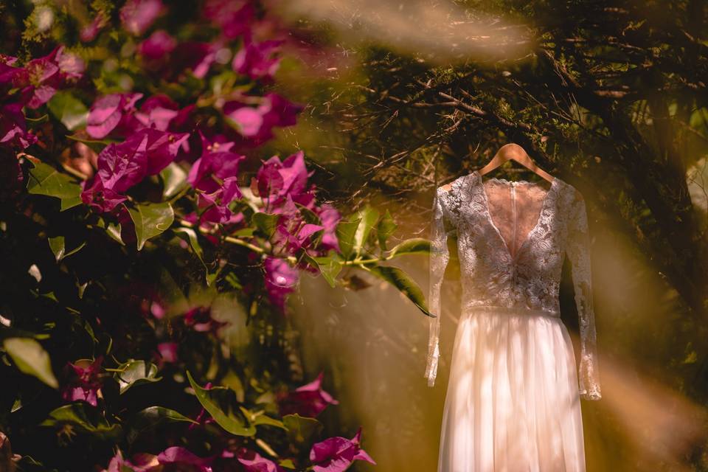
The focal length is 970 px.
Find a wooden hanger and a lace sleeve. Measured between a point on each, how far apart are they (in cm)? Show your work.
Wooden hanger: pixel (510, 155), depth ≈ 288.2 cm
Lace sleeve: pixel (583, 299), depth ≈ 293.9 cm
Offset across the image ≈ 48.8 cm
Depth offset = 293.9 − 288.2 = 5.7 cm
Total distance = √(offset across the image² + depth offset²) = √(48.8² + 5.7²) = 49.1 cm
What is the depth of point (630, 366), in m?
3.250
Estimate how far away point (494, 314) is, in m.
2.904
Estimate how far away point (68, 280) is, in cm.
201.5
